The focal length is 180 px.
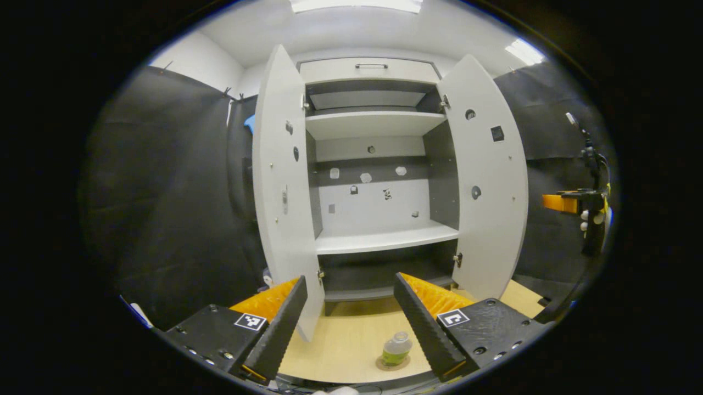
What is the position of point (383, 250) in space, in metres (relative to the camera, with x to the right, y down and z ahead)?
(0.146, 0.256, 0.730)

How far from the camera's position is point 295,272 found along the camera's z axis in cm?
29.3

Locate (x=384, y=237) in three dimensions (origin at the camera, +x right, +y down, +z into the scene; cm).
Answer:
(11.3, 14.3, 56.3)

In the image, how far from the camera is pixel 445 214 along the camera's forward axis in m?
0.589

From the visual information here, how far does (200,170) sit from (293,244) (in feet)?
2.623

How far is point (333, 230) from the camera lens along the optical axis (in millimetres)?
731

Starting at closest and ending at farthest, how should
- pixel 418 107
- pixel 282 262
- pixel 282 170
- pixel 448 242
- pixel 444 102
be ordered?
pixel 282 262 → pixel 282 170 → pixel 444 102 → pixel 448 242 → pixel 418 107

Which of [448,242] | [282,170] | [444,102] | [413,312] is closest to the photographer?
[413,312]

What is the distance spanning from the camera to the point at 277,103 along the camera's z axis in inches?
9.90

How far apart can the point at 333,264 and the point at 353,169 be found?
1.592ft

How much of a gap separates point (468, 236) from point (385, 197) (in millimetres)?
387

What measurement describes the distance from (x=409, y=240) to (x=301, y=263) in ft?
1.075

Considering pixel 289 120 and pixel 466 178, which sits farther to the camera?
pixel 466 178

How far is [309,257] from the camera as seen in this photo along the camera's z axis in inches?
15.81

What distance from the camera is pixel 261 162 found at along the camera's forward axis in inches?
8.38

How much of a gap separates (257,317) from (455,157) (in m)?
0.599

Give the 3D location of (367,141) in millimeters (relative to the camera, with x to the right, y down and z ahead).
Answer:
(72, -283, 709)

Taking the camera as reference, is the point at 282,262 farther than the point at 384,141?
No

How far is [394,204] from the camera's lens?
0.731 m

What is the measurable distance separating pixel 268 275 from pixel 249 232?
0.499 m

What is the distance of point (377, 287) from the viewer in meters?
0.525

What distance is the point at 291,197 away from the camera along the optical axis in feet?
1.066

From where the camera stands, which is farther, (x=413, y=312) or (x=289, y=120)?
(x=289, y=120)
